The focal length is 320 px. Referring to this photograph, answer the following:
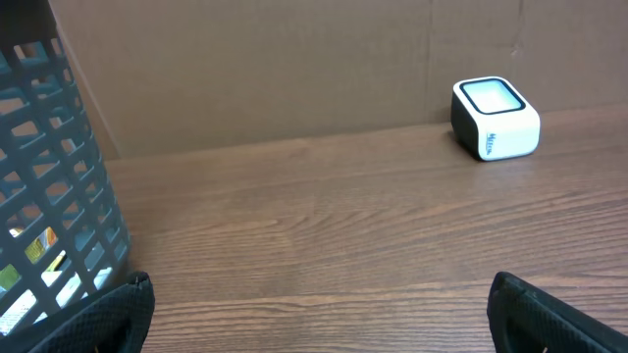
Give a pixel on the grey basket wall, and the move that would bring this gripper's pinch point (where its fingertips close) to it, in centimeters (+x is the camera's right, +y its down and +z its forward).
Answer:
(54, 187), offset (-19.3, -2.6, 13.9)

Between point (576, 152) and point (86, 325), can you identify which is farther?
point (576, 152)

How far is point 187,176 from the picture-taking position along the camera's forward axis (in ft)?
1.817

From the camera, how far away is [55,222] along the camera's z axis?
0.755 ft

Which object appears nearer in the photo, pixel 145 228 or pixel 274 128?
pixel 145 228

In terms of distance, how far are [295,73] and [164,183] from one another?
11.83 inches

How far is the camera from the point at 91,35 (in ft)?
1.828

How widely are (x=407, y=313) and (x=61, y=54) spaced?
1.184 feet

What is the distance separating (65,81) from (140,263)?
21.0cm

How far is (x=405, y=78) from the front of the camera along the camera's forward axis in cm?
57.4

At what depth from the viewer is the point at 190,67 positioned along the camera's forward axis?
1.897 feet

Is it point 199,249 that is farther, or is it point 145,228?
point 145,228

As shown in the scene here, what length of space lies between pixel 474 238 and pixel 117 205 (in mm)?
370

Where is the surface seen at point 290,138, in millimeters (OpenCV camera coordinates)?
(-49, -76, 632)

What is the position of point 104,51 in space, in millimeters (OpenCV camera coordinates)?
(-381, -227, 570)

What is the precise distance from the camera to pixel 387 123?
2.025 ft

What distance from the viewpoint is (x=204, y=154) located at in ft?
2.052

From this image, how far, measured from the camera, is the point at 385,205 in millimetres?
407
